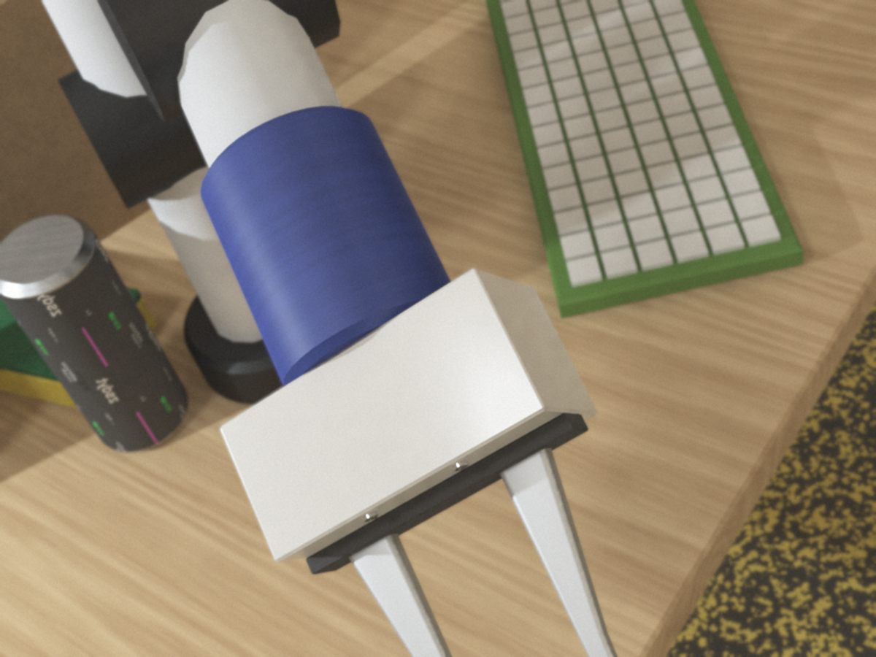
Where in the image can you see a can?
[90, 332]

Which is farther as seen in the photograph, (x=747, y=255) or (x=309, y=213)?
(x=747, y=255)

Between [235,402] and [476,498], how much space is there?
0.506 ft

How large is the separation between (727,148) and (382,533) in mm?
401

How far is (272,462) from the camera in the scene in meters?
0.397

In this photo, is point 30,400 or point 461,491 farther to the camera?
point 30,400

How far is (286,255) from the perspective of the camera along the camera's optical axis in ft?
1.290

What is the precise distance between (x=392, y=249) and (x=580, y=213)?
0.326 m

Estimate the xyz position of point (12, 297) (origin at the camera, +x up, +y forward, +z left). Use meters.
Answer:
(0.014, 0.587, 0.197)

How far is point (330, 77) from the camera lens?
86.3 centimetres

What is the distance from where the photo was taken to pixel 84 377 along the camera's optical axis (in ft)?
2.061

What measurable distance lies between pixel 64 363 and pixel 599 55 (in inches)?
14.94

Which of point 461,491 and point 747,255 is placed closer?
point 461,491

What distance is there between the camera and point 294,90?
0.417 meters

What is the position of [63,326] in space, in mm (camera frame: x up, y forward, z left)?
(1, 600, 177)

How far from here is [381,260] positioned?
391 millimetres

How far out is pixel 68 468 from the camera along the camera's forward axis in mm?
684

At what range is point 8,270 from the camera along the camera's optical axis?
0.592m
